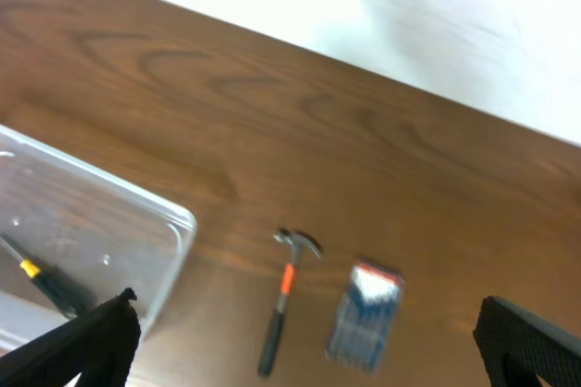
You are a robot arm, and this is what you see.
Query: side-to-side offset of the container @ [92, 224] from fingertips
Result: 274mm to the left
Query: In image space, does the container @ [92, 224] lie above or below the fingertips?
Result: above
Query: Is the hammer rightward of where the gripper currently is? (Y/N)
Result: N
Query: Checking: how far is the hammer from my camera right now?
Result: 490mm
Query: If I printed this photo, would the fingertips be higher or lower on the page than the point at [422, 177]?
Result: lower
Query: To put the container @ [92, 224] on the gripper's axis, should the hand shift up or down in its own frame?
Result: down
